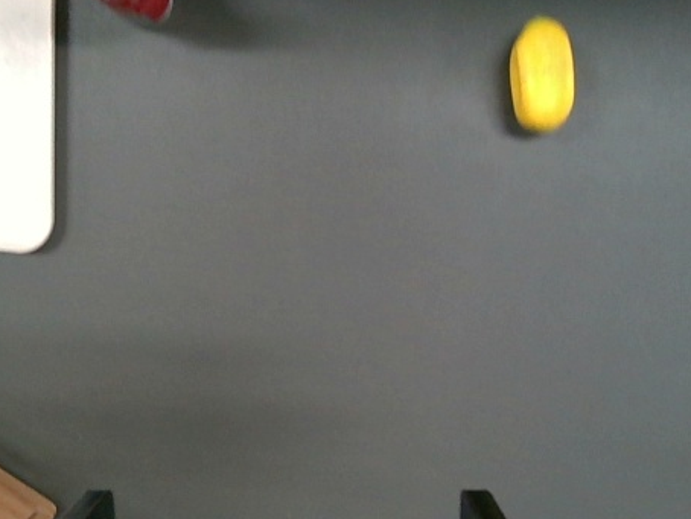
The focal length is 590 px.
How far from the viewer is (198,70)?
1.720 ft

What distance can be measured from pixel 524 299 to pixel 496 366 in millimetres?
67

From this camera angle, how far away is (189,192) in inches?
21.08

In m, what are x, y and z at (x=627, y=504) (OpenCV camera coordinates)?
(0.270, 0.235, 0.556)

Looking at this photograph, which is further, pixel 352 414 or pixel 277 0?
pixel 352 414

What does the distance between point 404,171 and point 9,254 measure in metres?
0.381

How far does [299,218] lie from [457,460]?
10.82 inches

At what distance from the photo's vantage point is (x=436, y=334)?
0.543m

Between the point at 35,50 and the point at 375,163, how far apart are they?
0.322 m

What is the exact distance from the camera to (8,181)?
538mm

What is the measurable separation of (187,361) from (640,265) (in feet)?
1.389

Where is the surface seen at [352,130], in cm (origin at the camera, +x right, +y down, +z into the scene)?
(0.5, -11.3, 52.6)

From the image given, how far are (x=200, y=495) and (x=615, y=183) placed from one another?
0.488 m

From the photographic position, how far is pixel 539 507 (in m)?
0.558

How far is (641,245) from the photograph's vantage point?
53.0 centimetres

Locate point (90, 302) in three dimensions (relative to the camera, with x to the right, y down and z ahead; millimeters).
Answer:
(-245, 41, 549)

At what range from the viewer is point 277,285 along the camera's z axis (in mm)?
542

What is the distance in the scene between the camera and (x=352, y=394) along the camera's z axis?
1.808ft

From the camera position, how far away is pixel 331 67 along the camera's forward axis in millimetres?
521

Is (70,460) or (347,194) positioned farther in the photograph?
(70,460)
